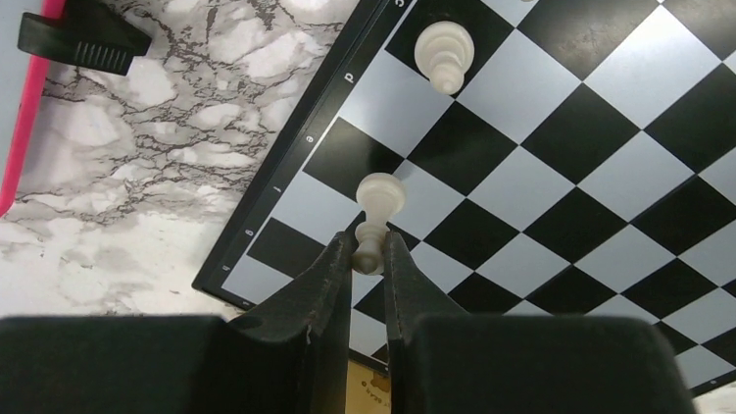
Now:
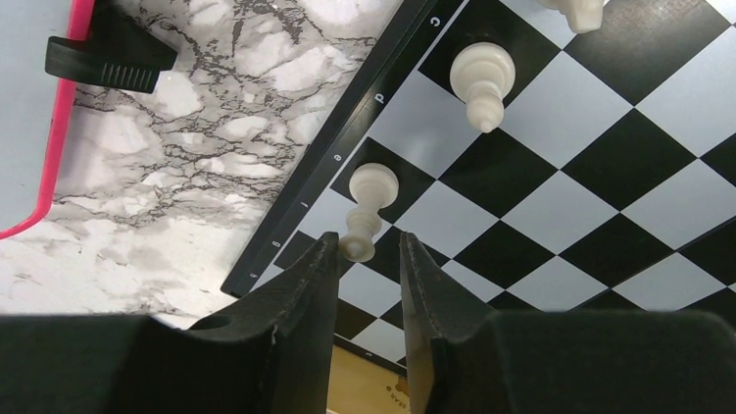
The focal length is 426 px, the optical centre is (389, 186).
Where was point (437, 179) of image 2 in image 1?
[406, 158]
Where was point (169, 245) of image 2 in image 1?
[137, 243]
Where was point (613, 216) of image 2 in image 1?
[571, 190]
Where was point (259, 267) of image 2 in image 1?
[231, 259]
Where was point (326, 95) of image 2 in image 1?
[298, 81]
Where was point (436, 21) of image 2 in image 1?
[400, 1]
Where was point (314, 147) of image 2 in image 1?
[285, 131]
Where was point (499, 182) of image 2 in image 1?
[464, 160]
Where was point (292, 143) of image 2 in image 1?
[265, 130]
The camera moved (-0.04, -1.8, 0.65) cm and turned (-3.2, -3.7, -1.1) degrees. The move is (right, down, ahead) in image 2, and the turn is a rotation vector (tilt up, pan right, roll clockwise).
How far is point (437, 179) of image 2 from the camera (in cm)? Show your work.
Same point in image 1: (406, 158)
Lens distortion: small
Corrected for the turn = (406, 158) rotated by (3.2, 3.7, 1.1) degrees = (435, 134)
Shift in y = 134 - 179 = -45 px
Pixels from centre = 134 - 186 = -52 px
Depth = (focal length · move down - pixels from centre · move ahead) / shift = (426 · (-1.8) - (-52) · 0.65) / (-45) = (-766.8 - (-33.8)) / (-45) = -733 / (-45) = 16.3 cm
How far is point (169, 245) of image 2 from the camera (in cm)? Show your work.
Same point in image 1: (137, 243)
Lens distortion: small
Corrected for the turn = (137, 243) rotated by (3.2, 3.7, 1.1) degrees = (173, 213)
Shift in y = 213 - 245 = -32 px
Pixels from centre = 213 - 186 = 27 px
Depth = (focal length · move down - pixels from centre · move ahead) / shift = (426 · (-1.8) - 27 · 0.65) / (-32) = (-766.8 - 17.55) / (-32) = -784.35 / (-32) = 24.5 cm
